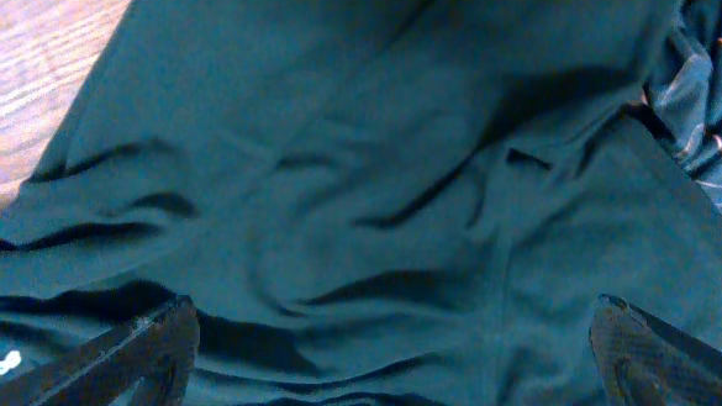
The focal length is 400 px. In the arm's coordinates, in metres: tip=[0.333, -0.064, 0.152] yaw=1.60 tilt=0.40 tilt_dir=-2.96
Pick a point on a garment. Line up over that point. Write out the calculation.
Garment: at (358, 159)
Where the gripper would land: (408, 228)
Offset right in the image ~ -0.033 m
Offset up in the image ~ 0.044 m
Image right, in the arm's axes = (cos(yaw), sin(yaw)) = (cos(1.60), sin(1.60)) = (-0.029, 1.000)
Image up, in the arm's axes = (-sin(yaw), cos(yaw)) = (-1.000, -0.029)
Move = offset right * image right + offset up * image up = -0.033 * (-0.029, 1.000) + 0.044 * (-1.000, -0.029) = (-0.043, -0.034) m
Goal = tip + move = (0.333, -0.064) + (-0.043, -0.034) = (0.290, -0.098) m
Length of the move = sqrt((-0.043)**2 + (-0.034)**2) = 0.055 m
Lined up before the move (within 0.02 m)? 0.055 >= 0.02, so no
